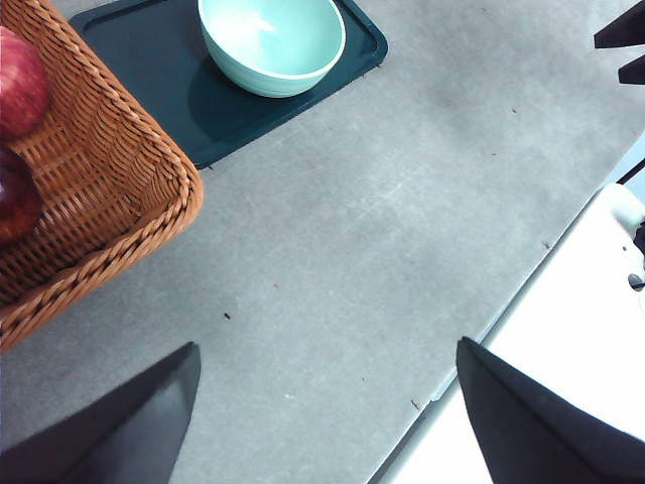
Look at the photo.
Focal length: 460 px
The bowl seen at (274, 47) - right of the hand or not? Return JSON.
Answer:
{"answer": false}
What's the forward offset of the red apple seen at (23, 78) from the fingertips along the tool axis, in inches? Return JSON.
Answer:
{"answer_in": 7.4}
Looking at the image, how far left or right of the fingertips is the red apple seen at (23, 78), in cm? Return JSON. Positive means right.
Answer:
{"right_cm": -18.6}
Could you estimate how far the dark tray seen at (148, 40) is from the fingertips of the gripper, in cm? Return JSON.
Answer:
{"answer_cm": 36.8}
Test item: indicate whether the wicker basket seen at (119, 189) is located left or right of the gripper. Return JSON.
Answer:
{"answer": "left"}
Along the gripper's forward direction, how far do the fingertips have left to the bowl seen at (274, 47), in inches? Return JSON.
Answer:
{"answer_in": 14.4}
